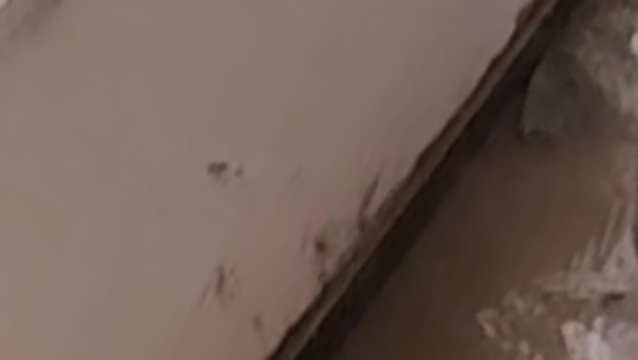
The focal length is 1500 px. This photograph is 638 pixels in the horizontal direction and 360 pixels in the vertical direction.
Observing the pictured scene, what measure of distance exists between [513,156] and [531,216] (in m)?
0.096

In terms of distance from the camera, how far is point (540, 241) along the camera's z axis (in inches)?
78.22

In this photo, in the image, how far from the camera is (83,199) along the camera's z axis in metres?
1.319

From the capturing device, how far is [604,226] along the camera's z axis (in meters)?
2.026

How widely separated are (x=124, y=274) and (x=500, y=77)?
0.853 metres

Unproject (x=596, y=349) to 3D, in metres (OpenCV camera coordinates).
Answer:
(0.331, 0.202, 1.788)

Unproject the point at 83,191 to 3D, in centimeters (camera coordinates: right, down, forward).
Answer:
(-20.7, 1.0, 131.8)

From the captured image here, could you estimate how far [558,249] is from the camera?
1.986 m

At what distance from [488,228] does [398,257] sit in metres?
0.156

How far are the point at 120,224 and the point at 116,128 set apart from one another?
9.8 cm

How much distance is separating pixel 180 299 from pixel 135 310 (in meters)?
0.064

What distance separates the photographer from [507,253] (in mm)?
1954

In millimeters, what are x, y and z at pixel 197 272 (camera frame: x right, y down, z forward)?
(-121, 92, 1490)

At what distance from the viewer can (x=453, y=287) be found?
1.877m

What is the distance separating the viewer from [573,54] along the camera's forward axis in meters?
2.223

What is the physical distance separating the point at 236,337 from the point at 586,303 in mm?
503

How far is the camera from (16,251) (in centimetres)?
124.7

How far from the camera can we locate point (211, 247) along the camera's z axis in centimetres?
150.0
